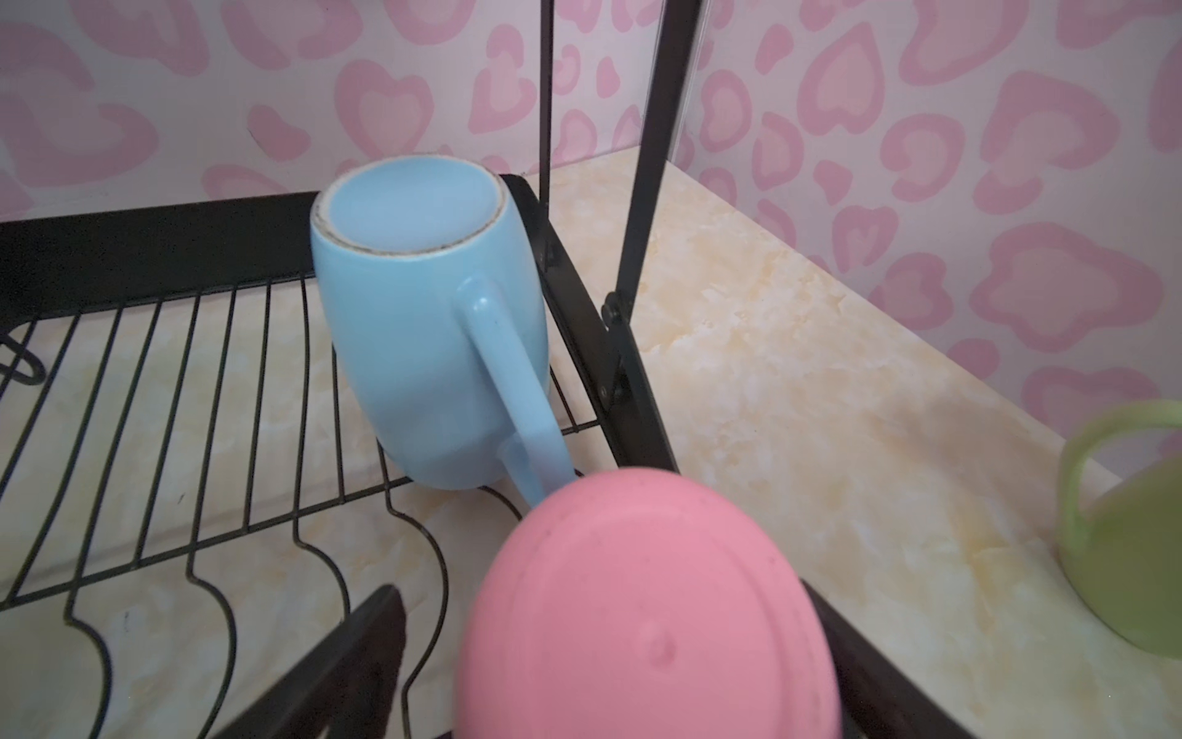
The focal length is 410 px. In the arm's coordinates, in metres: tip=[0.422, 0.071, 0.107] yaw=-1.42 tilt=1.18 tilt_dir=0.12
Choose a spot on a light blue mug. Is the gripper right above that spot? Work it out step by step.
Light blue mug: pixel (420, 244)
Where the gripper would land: (589, 607)
Gap right in the picture ≈ -0.050 m
Gap up in the picture ≈ 0.076 m
Picture right, in the arm's axes = (cos(yaw), sin(yaw)) = (cos(-1.42), sin(-1.42)) = (0.150, -0.989)
Picture up, in the arm's axes = (-sin(yaw), cos(yaw)) = (0.989, 0.150)
Move = gap right × picture right + gap up × picture up = -0.050 × (0.150, -0.989) + 0.076 × (0.989, 0.150) = (0.068, 0.061) m
Target = tip + move = (0.422, 0.071) + (0.068, 0.061) = (0.490, 0.132) m
Length of the move = √(0.068² + 0.061²) = 0.091 m
Lined up (within 0.02 m)? 0.091 ≥ 0.02, so no
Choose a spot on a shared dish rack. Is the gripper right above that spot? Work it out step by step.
Shared dish rack: pixel (191, 448)
Where the gripper would land: (589, 607)
Gap right in the picture ≈ -0.180 m
Gap up in the picture ≈ 0.075 m
Picture right, in the arm's axes = (cos(yaw), sin(yaw)) = (cos(-1.42), sin(-1.42)) = (0.150, -0.989)
Picture up, in the arm's axes = (-sin(yaw), cos(yaw)) = (0.989, 0.150)
Move = gap right × picture right + gap up × picture up = -0.180 × (0.150, -0.989) + 0.075 × (0.989, 0.150) = (0.047, 0.189) m
Target = tip + move = (0.422, 0.071) + (0.047, 0.189) = (0.469, 0.260) m
Length of the move = √(0.047² + 0.189²) = 0.195 m
Lined up (within 0.02 m)? 0.195 ≥ 0.02, so no
